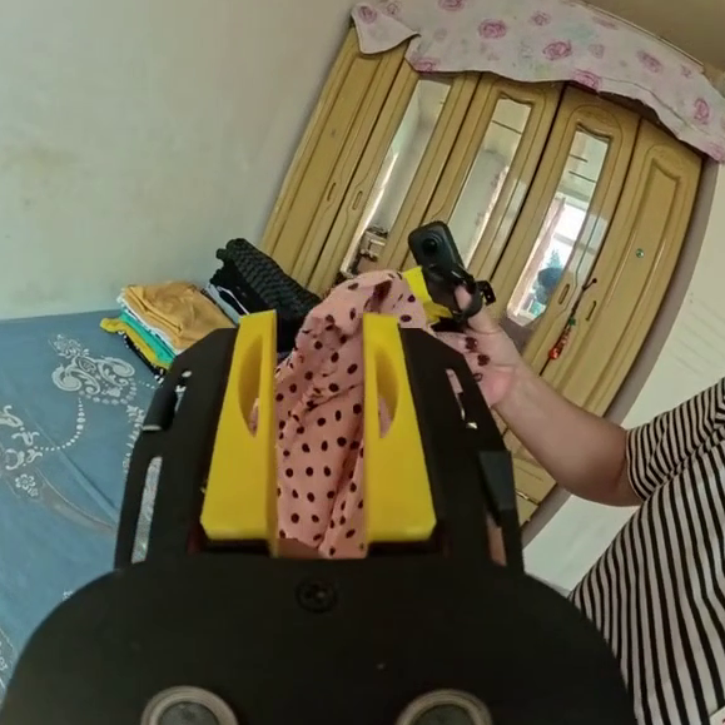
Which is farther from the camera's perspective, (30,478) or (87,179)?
(87,179)

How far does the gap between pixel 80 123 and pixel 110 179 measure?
243 millimetres

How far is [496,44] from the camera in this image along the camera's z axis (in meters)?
1.211

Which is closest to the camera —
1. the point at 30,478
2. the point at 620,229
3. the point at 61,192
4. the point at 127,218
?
the point at 30,478

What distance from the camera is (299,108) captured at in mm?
1580

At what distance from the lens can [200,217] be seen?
4.657 ft

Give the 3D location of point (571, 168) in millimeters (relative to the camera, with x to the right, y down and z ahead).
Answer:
(1009, -867, 1343)

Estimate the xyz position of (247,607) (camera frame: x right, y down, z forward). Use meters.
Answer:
(-0.017, 0.040, 0.047)

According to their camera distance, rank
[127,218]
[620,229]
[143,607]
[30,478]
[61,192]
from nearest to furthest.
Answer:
[143,607] → [30,478] → [61,192] → [127,218] → [620,229]

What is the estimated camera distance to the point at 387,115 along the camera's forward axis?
1.514m

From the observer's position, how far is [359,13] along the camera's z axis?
1.371 meters

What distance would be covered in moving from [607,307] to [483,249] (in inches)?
25.85

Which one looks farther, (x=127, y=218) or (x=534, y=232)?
(x=534, y=232)

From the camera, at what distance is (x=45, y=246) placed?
809 millimetres

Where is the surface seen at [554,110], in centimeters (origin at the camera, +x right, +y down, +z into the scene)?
(95.4, -114.5, 127.5)

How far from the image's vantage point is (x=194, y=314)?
1.081 meters

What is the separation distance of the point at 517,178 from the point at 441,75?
2.245ft

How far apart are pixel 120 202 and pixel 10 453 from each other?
958 millimetres

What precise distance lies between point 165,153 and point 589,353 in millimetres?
2031

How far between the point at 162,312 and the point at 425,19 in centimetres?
194.3

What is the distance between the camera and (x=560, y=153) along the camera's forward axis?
1.329 meters

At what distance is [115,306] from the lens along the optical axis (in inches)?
47.55

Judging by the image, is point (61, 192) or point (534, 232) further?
point (534, 232)
